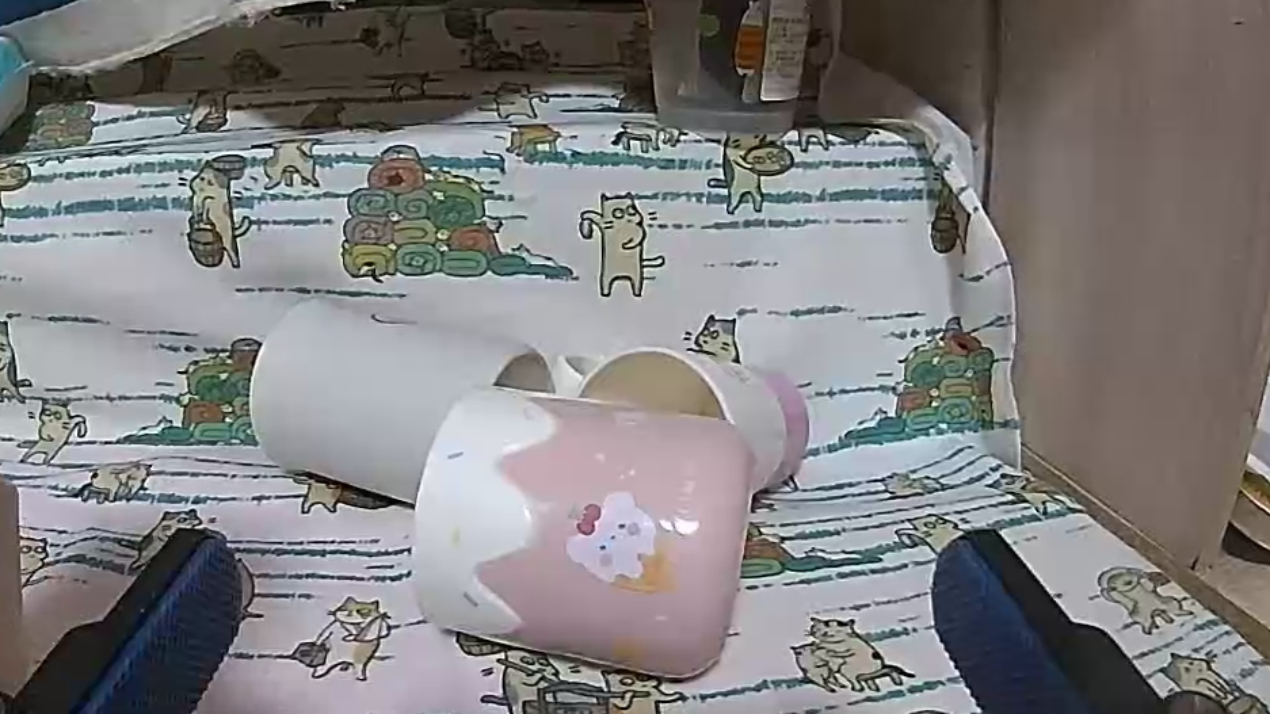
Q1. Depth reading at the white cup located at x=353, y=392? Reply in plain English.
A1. It's about 32.7 cm away.

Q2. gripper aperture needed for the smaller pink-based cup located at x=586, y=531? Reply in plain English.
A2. Probably around 9.3 cm.

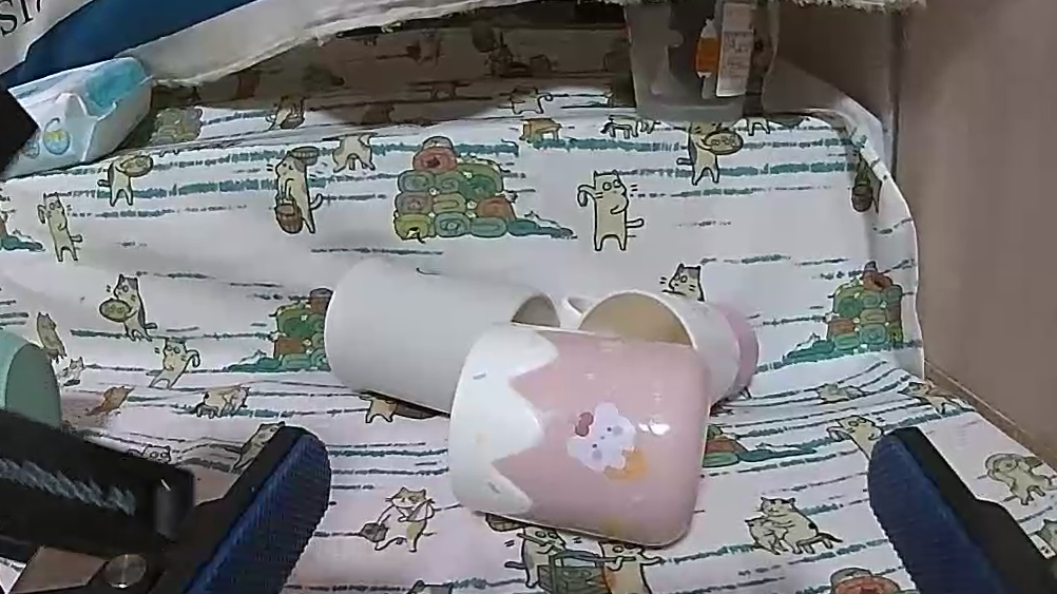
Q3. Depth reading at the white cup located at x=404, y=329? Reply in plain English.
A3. It's about 32.7 cm away.

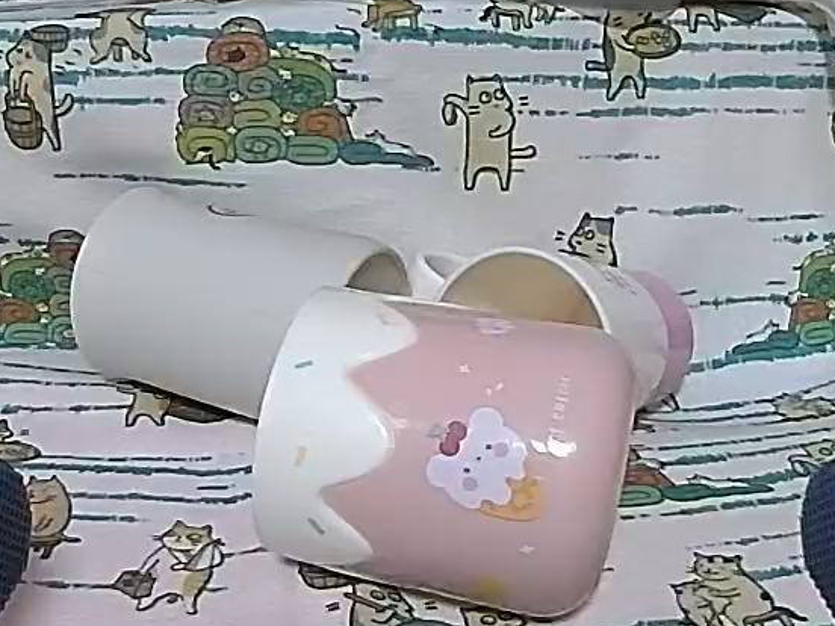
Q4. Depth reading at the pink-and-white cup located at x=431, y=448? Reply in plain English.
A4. It's about 22.3 cm away.

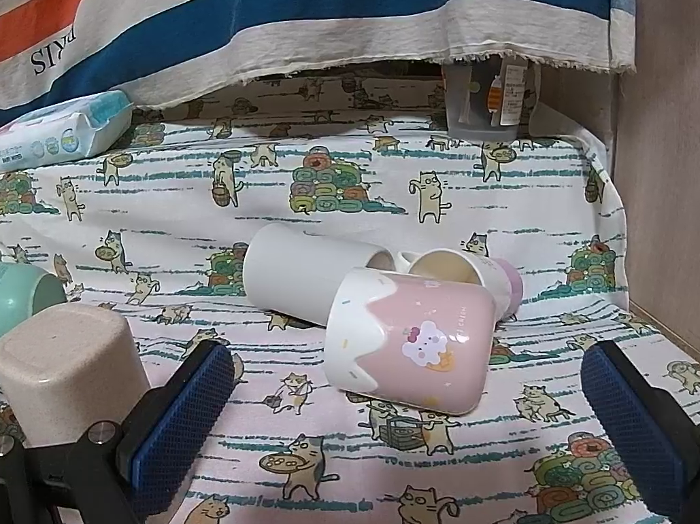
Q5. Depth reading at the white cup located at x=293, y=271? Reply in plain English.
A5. It's about 32.7 cm away.

